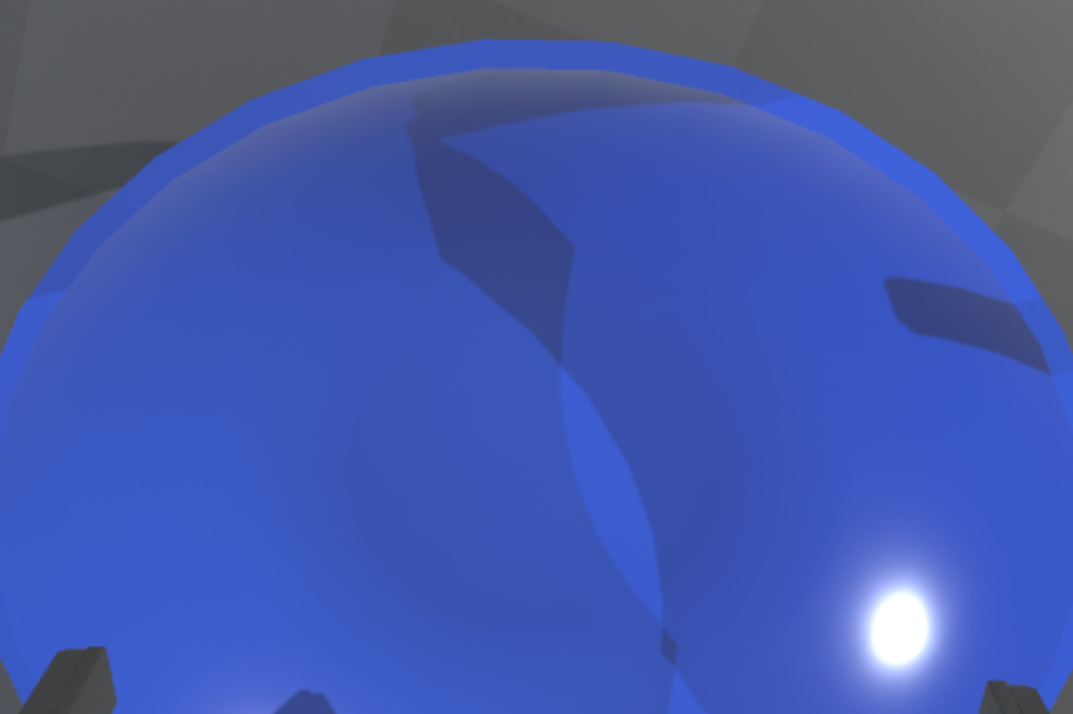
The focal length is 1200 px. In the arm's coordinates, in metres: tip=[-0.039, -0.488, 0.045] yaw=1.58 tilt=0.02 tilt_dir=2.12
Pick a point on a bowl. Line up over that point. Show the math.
Bowl: pixel (538, 505)
Spot straight below the gripper: (545, 433)
Gap right in the image ≈ -0.001 m
Gap up in the image ≈ -0.014 m
Image right, in the arm's axes = (cos(yaw), sin(yaw)) = (cos(1.58), sin(1.58)) = (-0.009, 1.000)
Image up, in the arm's axes = (-sin(yaw), cos(yaw)) = (-1.000, -0.009)
Move = gap right × image right + gap up × image up = -0.001 × (-0.009, 1.000) + (-0.014) × (-1.000, -0.009) = (0.014, -0.001) m
Target = tip + move = (-0.039, -0.488) + (0.014, -0.001) = (-0.025, -0.489) m
Length of the move = √(0.014² + (-0.001)²) = 0.014 m
Lined up already (within 0.02 m)? 0.014 < 0.02, so yes
